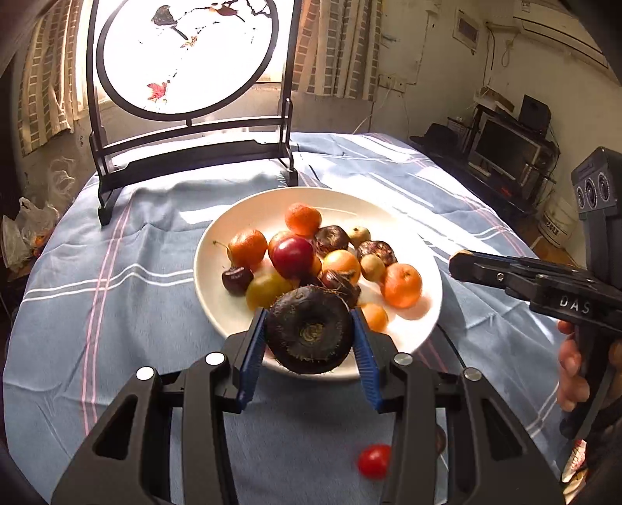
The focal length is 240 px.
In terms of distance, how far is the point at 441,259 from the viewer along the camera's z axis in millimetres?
309

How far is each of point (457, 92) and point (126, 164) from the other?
175.4 cm

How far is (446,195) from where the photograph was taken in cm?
46.1

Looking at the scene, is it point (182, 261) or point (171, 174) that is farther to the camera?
point (171, 174)

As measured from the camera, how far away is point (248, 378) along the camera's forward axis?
7.5cm

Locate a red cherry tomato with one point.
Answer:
(374, 461)

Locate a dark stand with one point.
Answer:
[187,58]

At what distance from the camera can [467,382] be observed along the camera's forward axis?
0.059 m

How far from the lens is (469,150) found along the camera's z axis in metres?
1.249

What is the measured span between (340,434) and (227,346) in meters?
0.129

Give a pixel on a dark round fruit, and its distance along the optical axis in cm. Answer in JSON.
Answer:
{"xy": [309, 336], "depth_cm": 10.4}

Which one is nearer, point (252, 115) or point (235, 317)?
point (235, 317)

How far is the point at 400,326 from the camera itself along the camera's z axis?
0.213 m

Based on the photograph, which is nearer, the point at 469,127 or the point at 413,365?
the point at 413,365

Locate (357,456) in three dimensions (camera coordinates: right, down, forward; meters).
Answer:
(0.037, 0.153, 0.131)

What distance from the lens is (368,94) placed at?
87.2 centimetres

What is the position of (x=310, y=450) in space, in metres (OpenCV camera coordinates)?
(0.002, 0.145, 0.134)

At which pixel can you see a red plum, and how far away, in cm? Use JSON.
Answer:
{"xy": [292, 256], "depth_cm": 20.4}

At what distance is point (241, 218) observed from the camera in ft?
0.928

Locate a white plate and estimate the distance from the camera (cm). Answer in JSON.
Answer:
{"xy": [218, 280], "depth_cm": 22.1}

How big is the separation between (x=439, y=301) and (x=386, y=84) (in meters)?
1.290

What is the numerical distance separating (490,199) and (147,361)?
1230mm
